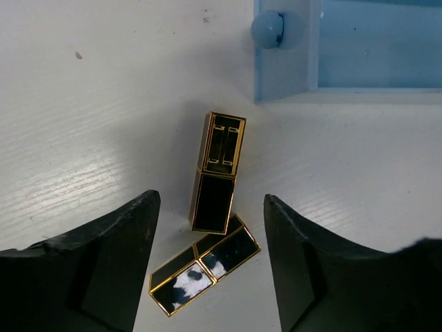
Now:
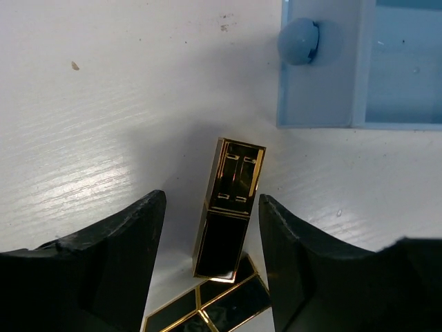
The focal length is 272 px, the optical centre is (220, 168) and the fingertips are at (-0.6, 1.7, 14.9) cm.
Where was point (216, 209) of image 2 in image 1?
[207, 172]
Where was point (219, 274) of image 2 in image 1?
[212, 229]
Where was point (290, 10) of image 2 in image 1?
[260, 4]
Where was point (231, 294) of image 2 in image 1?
[223, 244]
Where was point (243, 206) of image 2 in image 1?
[229, 169]
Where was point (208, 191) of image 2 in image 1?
[200, 159]
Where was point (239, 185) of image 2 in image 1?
[225, 151]
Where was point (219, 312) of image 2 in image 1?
[214, 261]
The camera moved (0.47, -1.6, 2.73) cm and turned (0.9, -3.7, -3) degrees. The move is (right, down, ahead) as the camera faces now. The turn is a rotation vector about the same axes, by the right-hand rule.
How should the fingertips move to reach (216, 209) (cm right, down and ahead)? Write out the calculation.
In image 1: (207, 172)
Lens distortion: small
Without the rotation = (207, 172) rotated by (-0.9, 3.7, 3) degrees = (224, 176)
Disparity in y = 176 - 209 = -33 px
Pixels from centre = 176 - 168 = 8 px
Depth = (focal length · move down - pixels from centre · move ahead) / disparity = (272 · (-1.6) - 8 · 2.73) / (-33) = (-435.2 - 21.84) / (-33) = -457.04 / (-33) = 13.8 cm
Right of the camera = (x - centre x) · depth / focal length = (216 - 220) · 13.8 / 272 = -0.2 cm
Down from the camera = (y - centre y) · depth / focal length = (209 - 168) · 13.8 / 272 = 2.1 cm
From the fingertips = (right, down, depth) - fingertips = (-0.2, 2.1, 13.8) - (-0.6, 1.7, 14.9) = (0.4, 0.4, -1.1) cm
Between the fingers? yes
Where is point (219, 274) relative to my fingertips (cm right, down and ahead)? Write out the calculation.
In image 1: (212, 229)
Lens distortion: small
Without the rotation = (212, 229) rotated by (-0.9, 3.7, 3) degrees = (226, 233)
Disparity in y = 233 - 274 = -41 px
Pixels from centre = 233 - 168 = 65 px
Depth = (focal length · move down - pixels from centre · move ahead) / disparity = (272 · (-1.6) - 65 · 2.73) / (-41) = (-435.2 - 177.45) / (-41) = -612.65 / (-41) = 14.9 cm
Right of the camera = (x - centre x) · depth / focal length = (219 - 220) · 14.9 / 272 = -0.1 cm
Down from the camera = (y - centre y) · depth / focal length = (274 - 168) · 14.9 / 272 = 5.8 cm
From the fingertips = (right, down, depth) - fingertips = (-0.1, 5.8, 14.9) - (-0.6, 1.7, 14.9) = (0.5, 4.1, 0.0) cm
Between the fingers? no
